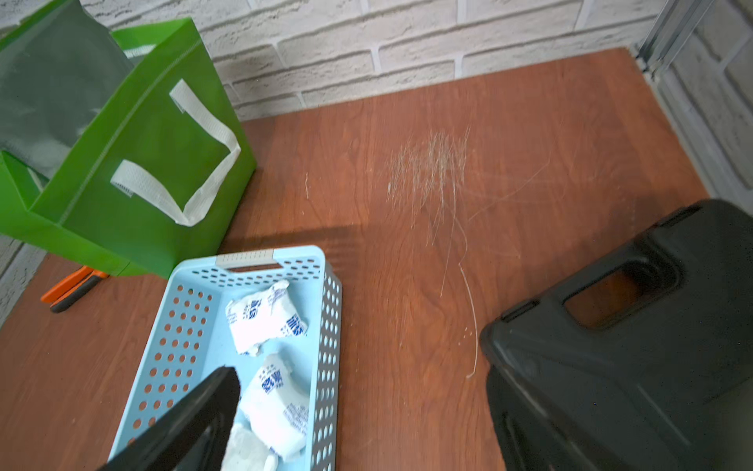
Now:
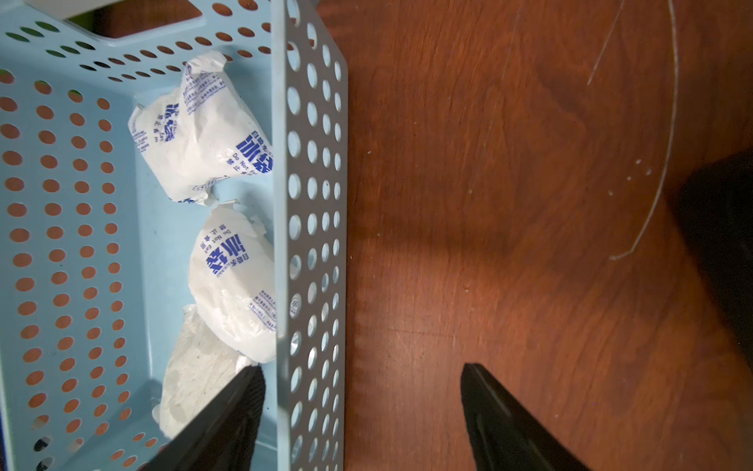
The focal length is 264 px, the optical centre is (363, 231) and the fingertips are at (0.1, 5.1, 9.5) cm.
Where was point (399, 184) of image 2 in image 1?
[366, 341]
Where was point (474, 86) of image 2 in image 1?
[397, 295]
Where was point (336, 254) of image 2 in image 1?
[333, 380]
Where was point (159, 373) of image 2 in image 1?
out of view
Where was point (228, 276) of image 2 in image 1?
[273, 393]
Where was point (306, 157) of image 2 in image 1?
[324, 327]
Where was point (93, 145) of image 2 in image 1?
[198, 320]
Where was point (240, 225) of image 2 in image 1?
[280, 365]
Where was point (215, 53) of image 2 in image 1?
[285, 280]
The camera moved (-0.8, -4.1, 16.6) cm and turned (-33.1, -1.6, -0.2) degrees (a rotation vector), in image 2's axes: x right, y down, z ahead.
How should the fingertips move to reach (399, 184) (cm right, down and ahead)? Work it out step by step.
In image 1: (366, 341)
Lens distortion: small
Without the rotation = (366, 341) rotated by (33.1, 1.6, 0.2) degrees = (373, 182)
Parallax in x = 373 − 399 = -26 px
Pixels from centre = 373 − 363 = 10 px
Depth = (focal length × move right − pixels from centre × move ahead) / parallax = (264 × (-0.8) − 10 × 16.6) / (-26) = (-211.2 − 166) / (-26) = -377.2 / (-26) = 14.5 cm
Right of the camera ≈ 2.0 cm
Down from the camera ≈ -2.4 cm
From the fingertips = (right, down, depth) − fingertips = (2.0, -2.4, 14.5) − (0.1, 5.1, 9.5) = (1.9, -7.5, 5.0) cm
If I closed now, would that point be between the fingertips? no
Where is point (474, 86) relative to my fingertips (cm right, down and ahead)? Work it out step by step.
In image 1: (397, 295)
Lens distortion: small
Without the rotation = (397, 295) rotated by (33.1, 1.6, 0.2) degrees = (406, 138)
Parallax in x = 406 − 474 = -68 px
Pixels from centre = 406 − 363 = 43 px
Depth = (focal length × move right − pixels from centre × move ahead) / parallax = (264 × (-0.8) − 43 × 16.6) / (-68) = (-211.2 − 713.8) / (-68) = -925 / (-68) = 13.6 cm
Right of the camera ≈ 5.7 cm
Down from the camera ≈ -7.0 cm
From the fingertips = (right, down, depth) − fingertips = (5.7, -7.0, 13.6) − (0.1, 5.1, 9.5) = (5.6, -12.1, 4.1) cm
If I closed now, would that point be between the fingertips? no
